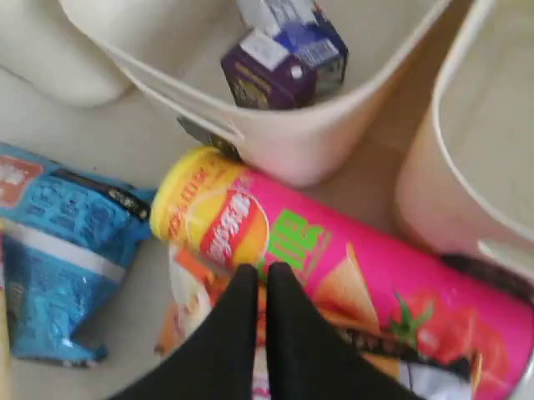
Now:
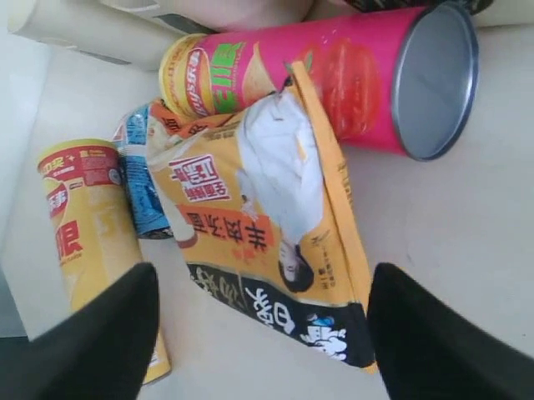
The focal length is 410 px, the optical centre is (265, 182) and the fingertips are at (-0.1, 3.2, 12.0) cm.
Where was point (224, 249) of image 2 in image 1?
out of view
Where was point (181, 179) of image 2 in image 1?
out of view
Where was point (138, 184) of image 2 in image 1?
[54, 303]
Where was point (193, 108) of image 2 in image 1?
[206, 250]
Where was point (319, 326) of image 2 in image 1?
out of view
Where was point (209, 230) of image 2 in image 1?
out of view
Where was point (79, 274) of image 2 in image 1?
out of view
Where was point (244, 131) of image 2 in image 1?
out of view
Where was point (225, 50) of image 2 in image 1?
[298, 224]
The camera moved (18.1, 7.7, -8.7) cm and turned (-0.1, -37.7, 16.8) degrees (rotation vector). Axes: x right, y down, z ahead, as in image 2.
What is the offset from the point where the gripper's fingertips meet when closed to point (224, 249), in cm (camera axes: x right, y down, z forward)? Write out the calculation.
Same point in image 1: out of view, so can't triangulate
Depth by eye: about 23.8 cm
Right of the camera = (x - centre x) * depth / focal length = (224 - 265) * 23.8 / 410 = -2.4 cm
Down from the camera = (y - centre y) * depth / focal length = (249 - 182) * 23.8 / 410 = 3.9 cm
Offset = (right, down, depth) - fingertips = (-2.4, 3.9, 23.8) - (-0.1, 3.2, 12.0) = (-2.3, 0.7, 11.8) cm
Would the fingertips close on that exact spot? no
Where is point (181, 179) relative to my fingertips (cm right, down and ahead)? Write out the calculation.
Same point in image 1: out of view, so can't triangulate
Depth by eye: about 22.5 cm
Right of the camera = (x - centre x) * depth / focal length = (181 - 265) * 22.5 / 410 = -4.6 cm
Down from the camera = (y - centre y) * depth / focal length = (179 - 182) * 22.5 / 410 = -0.2 cm
Offset = (right, down, depth) - fingertips = (-4.6, -0.2, 22.5) - (-0.1, 3.2, 12.0) = (-4.5, -3.4, 10.5) cm
Would the fingertips close on that exact spot? no
